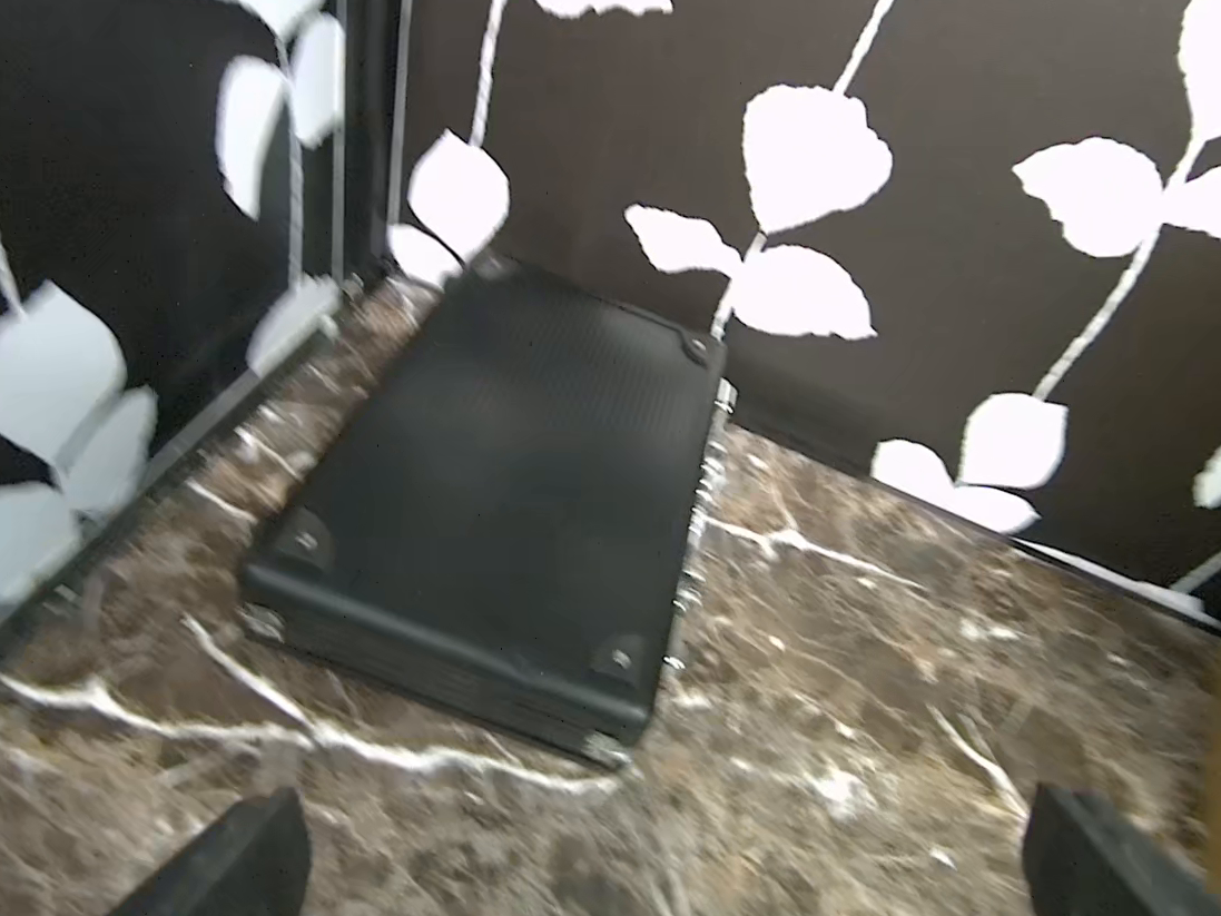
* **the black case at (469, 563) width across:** 19.5 centimeters
